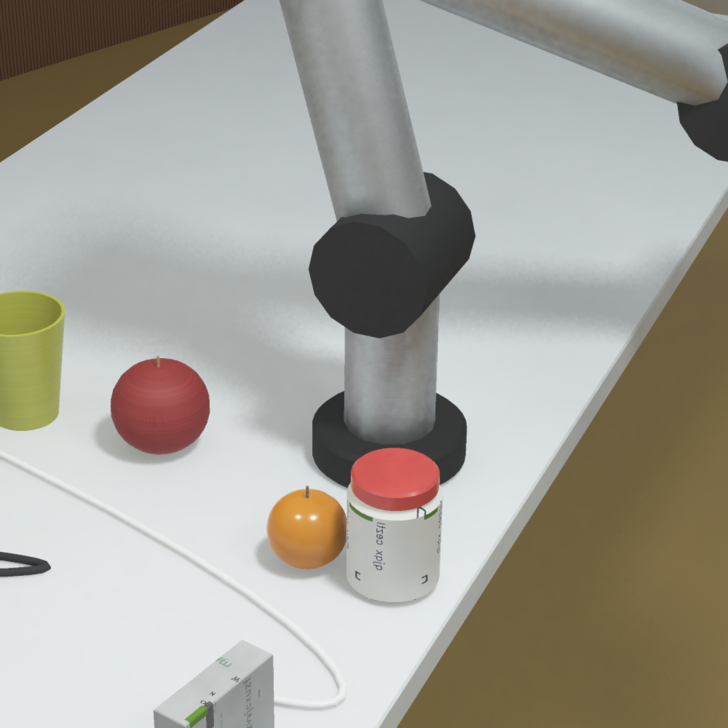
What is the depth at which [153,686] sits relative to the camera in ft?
4.308

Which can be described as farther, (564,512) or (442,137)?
(564,512)

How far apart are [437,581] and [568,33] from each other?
42.9 cm

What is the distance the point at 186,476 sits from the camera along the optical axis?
5.064ft

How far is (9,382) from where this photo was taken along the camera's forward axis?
61.79 inches

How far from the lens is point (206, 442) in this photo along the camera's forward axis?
158.8 centimetres

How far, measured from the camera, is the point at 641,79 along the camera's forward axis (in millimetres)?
1465

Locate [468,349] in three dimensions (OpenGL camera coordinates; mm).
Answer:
(97, 14, -1733)

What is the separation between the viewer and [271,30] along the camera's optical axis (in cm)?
245.8

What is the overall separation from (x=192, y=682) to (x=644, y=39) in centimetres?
60.7

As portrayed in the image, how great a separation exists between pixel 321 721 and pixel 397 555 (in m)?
0.146

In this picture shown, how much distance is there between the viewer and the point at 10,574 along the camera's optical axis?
4.653 feet

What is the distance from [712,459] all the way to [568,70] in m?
1.072

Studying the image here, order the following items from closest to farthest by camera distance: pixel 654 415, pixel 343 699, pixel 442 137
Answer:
pixel 343 699, pixel 442 137, pixel 654 415

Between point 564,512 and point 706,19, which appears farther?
point 564,512

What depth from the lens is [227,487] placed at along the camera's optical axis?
153.0 centimetres

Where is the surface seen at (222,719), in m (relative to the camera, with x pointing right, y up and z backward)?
(-0.092, -0.230, -1.208)

